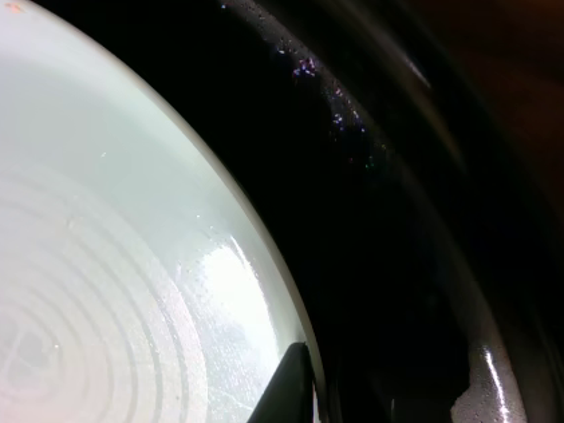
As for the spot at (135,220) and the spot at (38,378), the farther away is the spot at (38,378).
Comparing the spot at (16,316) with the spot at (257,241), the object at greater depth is the spot at (16,316).
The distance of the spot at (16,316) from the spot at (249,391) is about 7.4 centimeters.
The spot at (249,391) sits 11.3 centimeters from the camera.
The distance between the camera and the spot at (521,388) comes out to 9.3 centimeters.
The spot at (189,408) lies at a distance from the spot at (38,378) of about 5.1 centimeters.
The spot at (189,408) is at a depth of 12.1 centimeters.
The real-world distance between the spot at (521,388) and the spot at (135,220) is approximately 10.0 centimeters.
